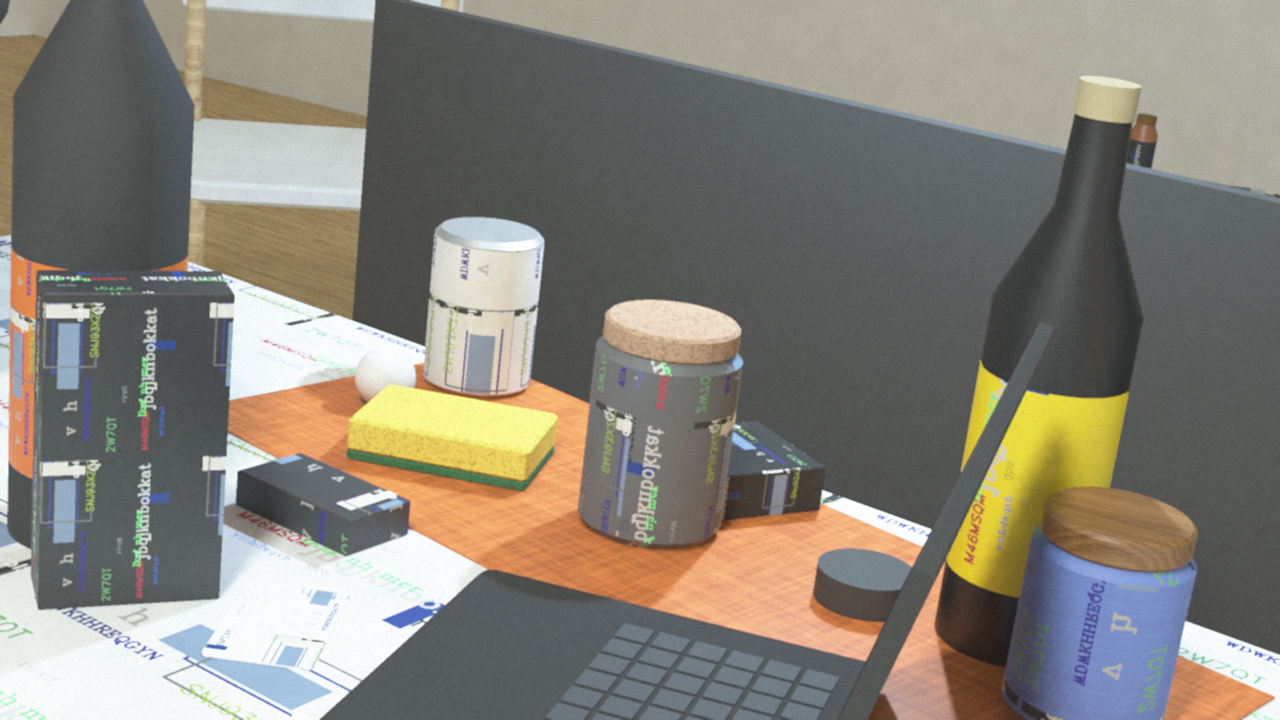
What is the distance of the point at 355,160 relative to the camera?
9.052 ft

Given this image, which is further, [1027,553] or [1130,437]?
[1130,437]

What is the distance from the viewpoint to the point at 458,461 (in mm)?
1142

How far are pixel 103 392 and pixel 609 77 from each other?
0.845 metres

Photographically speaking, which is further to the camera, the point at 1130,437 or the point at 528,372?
the point at 1130,437

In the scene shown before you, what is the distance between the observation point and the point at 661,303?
1104 mm

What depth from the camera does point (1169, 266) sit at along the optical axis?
1398 millimetres

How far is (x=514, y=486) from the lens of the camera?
1.139 meters

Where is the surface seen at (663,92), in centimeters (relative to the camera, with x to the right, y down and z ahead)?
(2.0, -23.1, 164.0)

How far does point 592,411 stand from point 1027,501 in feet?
0.841

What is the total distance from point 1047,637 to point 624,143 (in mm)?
861

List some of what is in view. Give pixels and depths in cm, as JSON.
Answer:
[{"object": "cap", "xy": [859, 583], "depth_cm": 102.0}, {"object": "ball", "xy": [383, 371], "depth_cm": 123.1}]

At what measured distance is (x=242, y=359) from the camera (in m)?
1.316

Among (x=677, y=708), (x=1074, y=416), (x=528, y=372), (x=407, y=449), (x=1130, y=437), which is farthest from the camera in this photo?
(x=1130, y=437)

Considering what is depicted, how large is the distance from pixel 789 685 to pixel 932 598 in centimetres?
17.6

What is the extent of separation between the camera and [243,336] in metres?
1.364

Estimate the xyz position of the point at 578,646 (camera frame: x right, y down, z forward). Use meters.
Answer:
(-0.030, 0.140, 0.926)

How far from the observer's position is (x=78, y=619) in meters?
0.922
